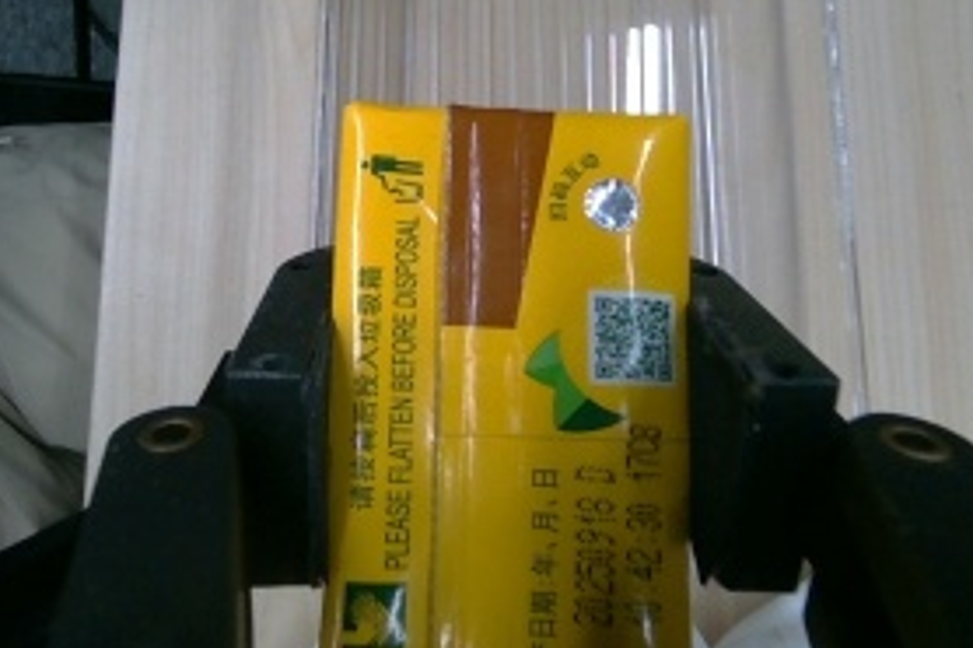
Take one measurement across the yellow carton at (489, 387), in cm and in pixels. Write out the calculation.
Real size ≈ 3.3 cm
Edge pixels: (334, 387), (684, 387)
Apparent size = 684 - 334 = 350 px
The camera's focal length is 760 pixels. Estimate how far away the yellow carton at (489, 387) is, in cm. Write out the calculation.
Distance from the camera = focal length * real size / apparent size = 760 * 3.3 / 350 = 7.2 cm
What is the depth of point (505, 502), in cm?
6.9
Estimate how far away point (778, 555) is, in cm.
6.7
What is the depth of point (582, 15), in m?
0.305
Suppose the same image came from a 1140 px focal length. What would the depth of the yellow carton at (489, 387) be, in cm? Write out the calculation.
Distance from the camera = focal length * real size / apparent size = 1140 * 3.3 / 350 = 10.7 cm
